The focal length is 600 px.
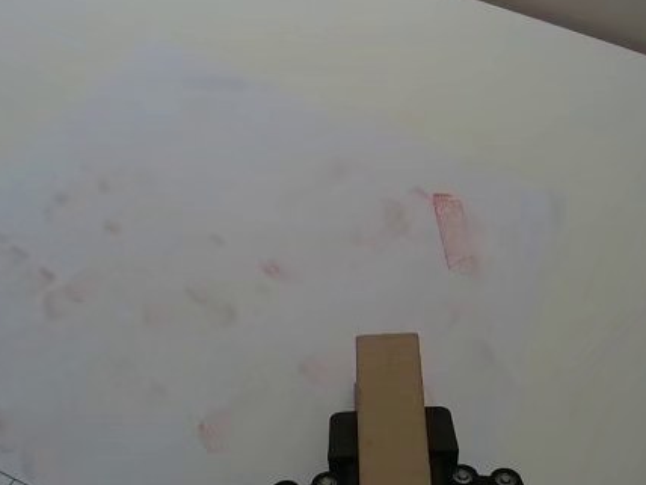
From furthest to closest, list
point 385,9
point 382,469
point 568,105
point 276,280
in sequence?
point 385,9 → point 568,105 → point 276,280 → point 382,469

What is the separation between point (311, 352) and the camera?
0.606ft

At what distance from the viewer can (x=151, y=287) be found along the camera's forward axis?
0.644ft

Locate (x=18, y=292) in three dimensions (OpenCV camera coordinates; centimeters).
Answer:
(-9.5, 1.6, 19.2)

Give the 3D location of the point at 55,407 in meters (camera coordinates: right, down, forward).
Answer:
(-0.075, 0.046, 0.170)

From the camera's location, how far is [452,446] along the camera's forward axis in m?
0.151

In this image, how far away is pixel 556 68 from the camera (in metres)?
0.282

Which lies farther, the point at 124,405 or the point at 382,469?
the point at 124,405

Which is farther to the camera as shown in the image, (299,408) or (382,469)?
(299,408)

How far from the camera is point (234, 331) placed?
0.616 feet

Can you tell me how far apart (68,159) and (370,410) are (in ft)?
0.485

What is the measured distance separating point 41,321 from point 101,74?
0.116 meters

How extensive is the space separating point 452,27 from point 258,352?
0.647 feet

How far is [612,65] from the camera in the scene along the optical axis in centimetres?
28.7

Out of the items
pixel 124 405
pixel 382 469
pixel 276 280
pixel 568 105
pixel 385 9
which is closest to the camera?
pixel 382 469

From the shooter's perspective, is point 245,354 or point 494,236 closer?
point 245,354

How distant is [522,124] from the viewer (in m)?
0.256

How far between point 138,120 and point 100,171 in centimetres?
2.9

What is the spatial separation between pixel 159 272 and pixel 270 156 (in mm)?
65

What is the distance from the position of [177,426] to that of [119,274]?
0.189 feet

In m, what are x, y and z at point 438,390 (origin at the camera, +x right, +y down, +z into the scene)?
(0.036, 0.046, 0.179)

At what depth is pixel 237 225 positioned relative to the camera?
8.40 inches

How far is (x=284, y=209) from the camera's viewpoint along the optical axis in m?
0.219
